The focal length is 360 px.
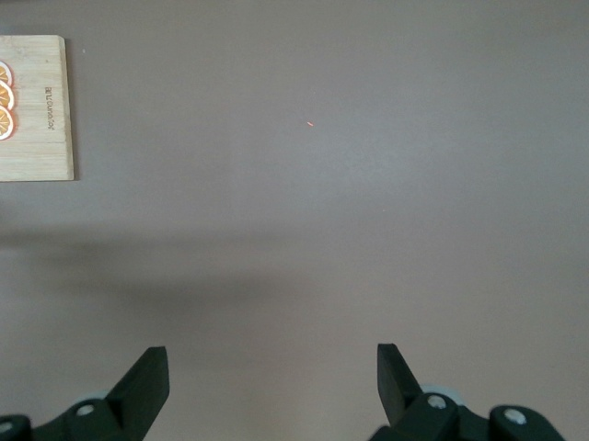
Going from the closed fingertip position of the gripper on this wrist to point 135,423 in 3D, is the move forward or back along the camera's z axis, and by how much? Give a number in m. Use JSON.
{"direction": "back", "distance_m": 0.043}

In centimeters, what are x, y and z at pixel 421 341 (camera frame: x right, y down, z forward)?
(22.4, 21.6, 64.1)

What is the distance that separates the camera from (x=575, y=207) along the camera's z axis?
2.014 feet

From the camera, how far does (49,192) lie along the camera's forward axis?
24.55 inches

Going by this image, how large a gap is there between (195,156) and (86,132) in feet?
0.636

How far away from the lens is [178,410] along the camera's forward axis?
660 mm

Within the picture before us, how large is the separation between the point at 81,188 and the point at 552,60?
836 mm

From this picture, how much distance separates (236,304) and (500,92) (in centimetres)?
58.6

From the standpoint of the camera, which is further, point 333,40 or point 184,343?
point 184,343

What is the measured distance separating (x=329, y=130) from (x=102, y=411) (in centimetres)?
55.8

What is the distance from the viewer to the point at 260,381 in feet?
2.141

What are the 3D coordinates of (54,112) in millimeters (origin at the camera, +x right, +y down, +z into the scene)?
(-409, -185, 596)

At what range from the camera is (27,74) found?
59.0cm

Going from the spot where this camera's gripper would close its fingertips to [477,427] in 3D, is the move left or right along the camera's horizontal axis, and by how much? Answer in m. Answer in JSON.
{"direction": "right", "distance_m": 0.062}

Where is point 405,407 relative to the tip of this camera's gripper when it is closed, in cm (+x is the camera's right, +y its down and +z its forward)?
(4.6, 0.0, -5.0)

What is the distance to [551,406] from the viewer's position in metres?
0.649

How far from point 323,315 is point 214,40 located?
51.1 centimetres

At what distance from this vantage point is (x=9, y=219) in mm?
629

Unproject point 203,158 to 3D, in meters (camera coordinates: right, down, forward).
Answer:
(-0.161, -0.110, 0.615)

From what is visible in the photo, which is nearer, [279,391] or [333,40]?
[333,40]

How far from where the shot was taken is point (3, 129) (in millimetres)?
595

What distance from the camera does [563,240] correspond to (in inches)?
24.40

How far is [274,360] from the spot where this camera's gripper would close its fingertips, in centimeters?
52.3

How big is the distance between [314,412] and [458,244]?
0.403m
